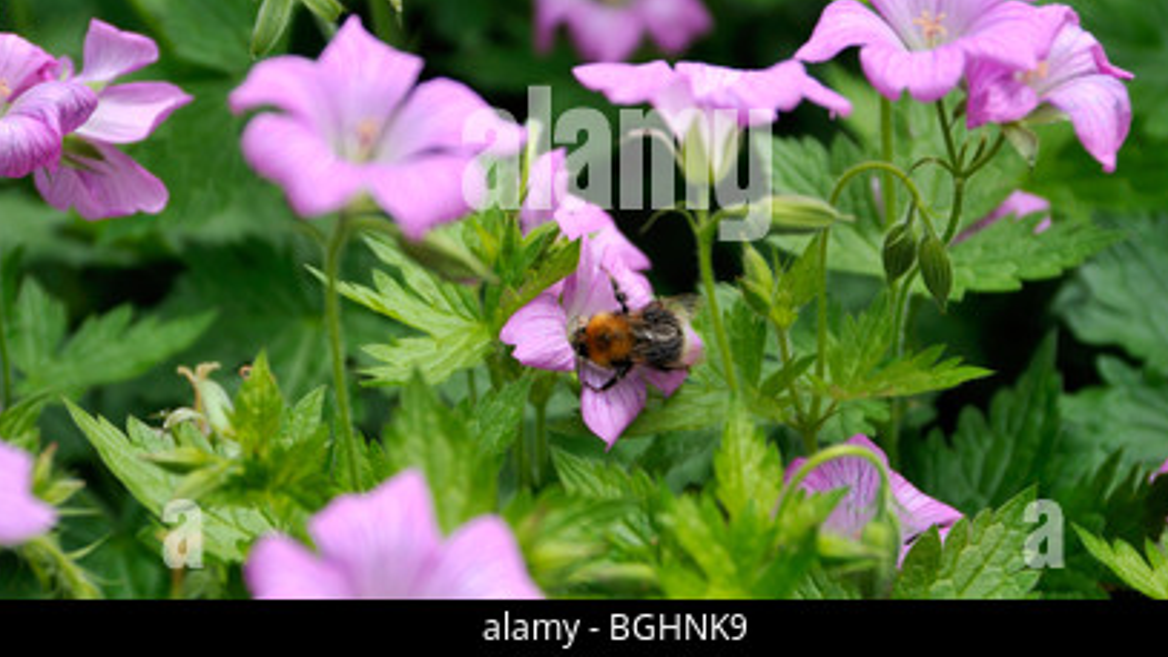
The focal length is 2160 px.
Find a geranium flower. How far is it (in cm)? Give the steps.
Location: (391, 552)
Endpoints: (251, 555), (520, 555)
Span in pixels = 520 - 251 = 269 px
Physical span ≈ 3.1 cm
Depth = focal length × physical span / span in pixels = 2160 × 3.1 / 269 = 24.9 cm
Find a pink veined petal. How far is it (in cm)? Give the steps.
Location: (101, 185)
Endpoints: (35, 176), (167, 193)
Span in pixels = √((167 - 35)² + (193 - 176)²) = 133 px
Physical span ≈ 2.0 cm
Depth = focal length × physical span / span in pixels = 2160 × 2.0 / 133 = 32.5 cm
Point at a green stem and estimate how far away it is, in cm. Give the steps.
Location: (340, 348)
Endpoints: (340, 216), (354, 489)
Span in pixels = √((354 - 340)² + (489 - 216)²) = 273 px
Physical span ≈ 3.3 cm
Depth = focal length × physical span / span in pixels = 2160 × 3.3 / 273 = 26.1 cm
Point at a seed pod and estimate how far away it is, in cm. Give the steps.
Location: (936, 268)
Endpoints: (928, 236), (942, 308)
Span in pixels = √((942 - 928)² + (308 - 236)²) = 73 px
Physical span ≈ 1.0 cm
Depth = focal length × physical span / span in pixels = 2160 × 1.0 / 73 = 29.6 cm
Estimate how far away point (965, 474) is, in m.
0.346
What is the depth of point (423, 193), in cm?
25.3
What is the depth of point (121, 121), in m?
0.316
